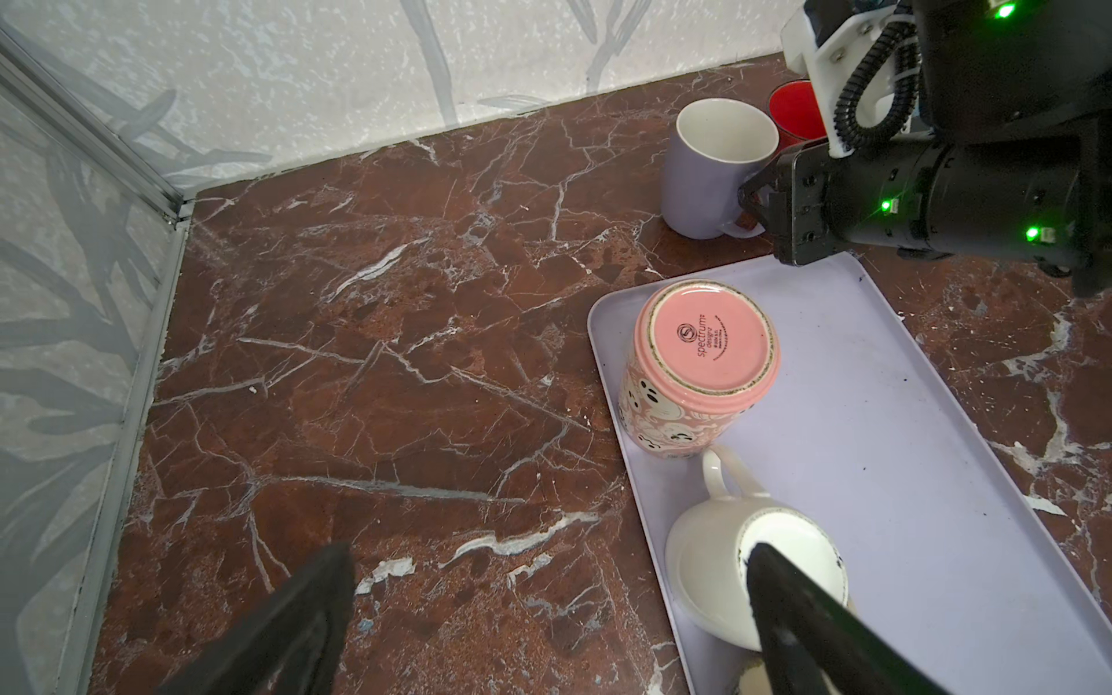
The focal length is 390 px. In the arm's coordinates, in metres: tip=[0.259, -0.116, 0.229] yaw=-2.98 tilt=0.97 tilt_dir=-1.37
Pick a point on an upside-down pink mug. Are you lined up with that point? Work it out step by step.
Upside-down pink mug: pixel (701, 361)
Where the gripper would land if lowered straight down: (567, 575)
Offset right in the image ≈ 0.084 m
Offset up in the image ≈ 0.103 m
Image right, in the arm's axes = (cos(yaw), sin(yaw)) = (cos(-2.98), sin(-2.98)) = (-0.987, -0.161)
Image up, in the arm's axes = (-sin(yaw), cos(yaw)) = (0.161, -0.987)
Move = offset right * image right + offset up * image up = 0.084 * (-0.987, -0.161) + 0.103 * (0.161, -0.987) = (-0.066, -0.115) m
New position = tip + move = (0.259, -0.116) + (-0.066, -0.115) = (0.193, -0.231) m
Length of the move = sqrt((-0.066)^2 + (-0.115)^2) = 0.133 m
Lined up (within 0.02 m)? 0.133 >= 0.02, so no
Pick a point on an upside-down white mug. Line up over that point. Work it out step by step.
Upside-down white mug: pixel (716, 578)
Where the gripper would land if lowered straight down: (567, 575)
Offset right in the image ≈ 0.081 m
Offset up in the image ≈ -0.002 m
Image right, in the arm's axes = (cos(yaw), sin(yaw)) = (cos(-2.98), sin(-2.98)) = (-0.987, -0.161)
Image up, in the arm's axes = (-sin(yaw), cos(yaw)) = (0.161, -0.987)
Move = offset right * image right + offset up * image up = 0.081 * (-0.987, -0.161) + (-0.002) * (0.161, -0.987) = (-0.080, -0.011) m
New position = tip + move = (0.259, -0.116) + (-0.080, -0.011) = (0.179, -0.127) m
Length of the move = sqrt((-0.080)^2 + (-0.011)^2) = 0.081 m
Lined up before the move (within 0.02 m)? 0.081 >= 0.02, so no
